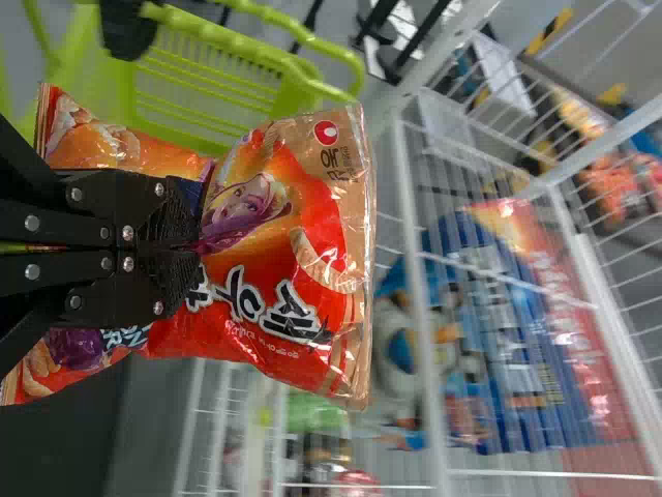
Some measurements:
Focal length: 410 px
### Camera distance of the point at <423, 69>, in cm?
38.9

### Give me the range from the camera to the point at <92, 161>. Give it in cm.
20.4

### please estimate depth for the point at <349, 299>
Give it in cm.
18.9

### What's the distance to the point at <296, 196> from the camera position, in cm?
19.8

